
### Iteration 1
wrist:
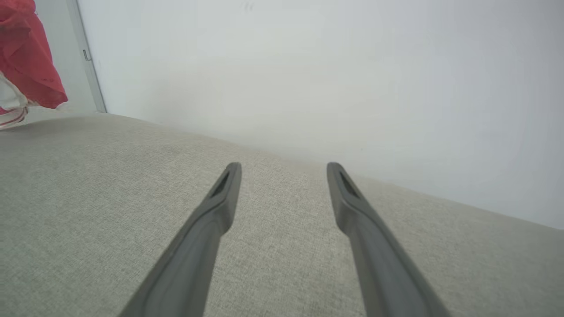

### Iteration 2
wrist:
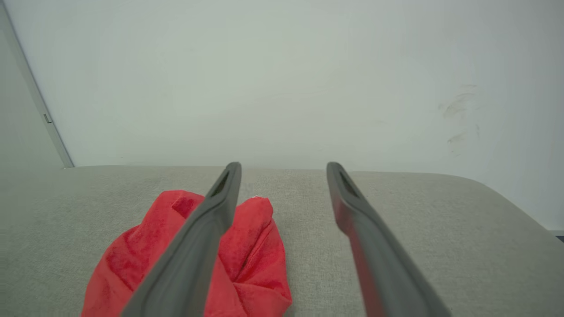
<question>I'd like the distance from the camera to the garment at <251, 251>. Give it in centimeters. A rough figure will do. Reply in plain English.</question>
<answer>Measured from the camera, the garment at <251, 251> is 24 cm away.</answer>
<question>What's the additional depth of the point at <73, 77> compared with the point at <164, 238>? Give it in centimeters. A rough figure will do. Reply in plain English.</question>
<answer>From the viewpoint, the point at <73, 77> is farther than the point at <164, 238> by approximately 48 cm.</answer>
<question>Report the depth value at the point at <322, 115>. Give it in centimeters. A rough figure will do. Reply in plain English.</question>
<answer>The point at <322, 115> has a depth from the camera of 62 cm.</answer>
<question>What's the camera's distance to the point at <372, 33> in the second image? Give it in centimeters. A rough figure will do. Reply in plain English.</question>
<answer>The camera is separated from the point at <372, 33> in the second image by 52 cm.</answer>
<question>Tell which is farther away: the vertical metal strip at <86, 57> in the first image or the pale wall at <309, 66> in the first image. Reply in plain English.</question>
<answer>Measured from the camera, the farther of the vertical metal strip at <86, 57> in the first image and the pale wall at <309, 66> in the first image is the vertical metal strip.</answer>
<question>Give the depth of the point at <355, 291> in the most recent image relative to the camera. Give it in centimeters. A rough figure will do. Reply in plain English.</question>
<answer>Relative to the camera, the point at <355, 291> in the most recent image sits at a depth of 22 cm.</answer>
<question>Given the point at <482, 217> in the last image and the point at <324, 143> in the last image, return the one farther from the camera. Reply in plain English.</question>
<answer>Between the point at <324, 143> in the last image and the point at <482, 217> in the last image, the one that lies farther from the camera is the point at <324, 143> in the last image.</answer>
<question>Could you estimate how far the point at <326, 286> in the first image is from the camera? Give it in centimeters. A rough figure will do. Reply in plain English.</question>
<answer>The camera is separated from the point at <326, 286> in the first image by 17 cm.</answer>
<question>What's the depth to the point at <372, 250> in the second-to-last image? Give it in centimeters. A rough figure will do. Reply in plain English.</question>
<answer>The point at <372, 250> in the second-to-last image lies at roughly 6 cm from the camera.</answer>
